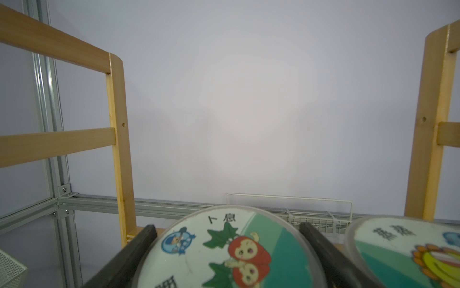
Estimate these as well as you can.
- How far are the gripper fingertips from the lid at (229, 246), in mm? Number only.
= 17
